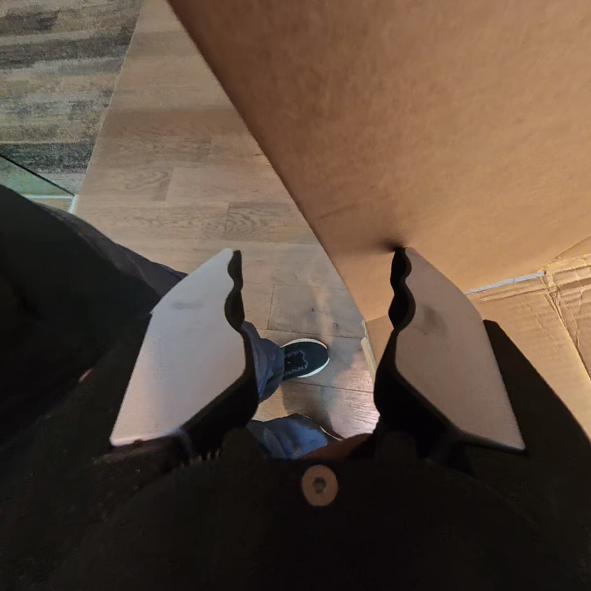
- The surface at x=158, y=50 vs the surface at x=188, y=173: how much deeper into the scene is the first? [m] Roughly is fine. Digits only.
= 0.2
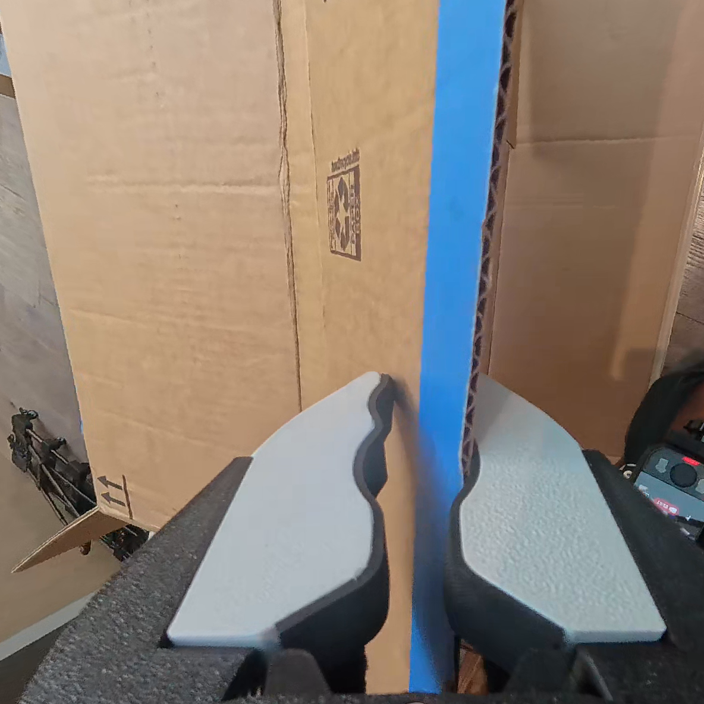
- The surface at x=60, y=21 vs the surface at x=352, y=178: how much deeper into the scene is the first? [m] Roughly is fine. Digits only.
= 0.1
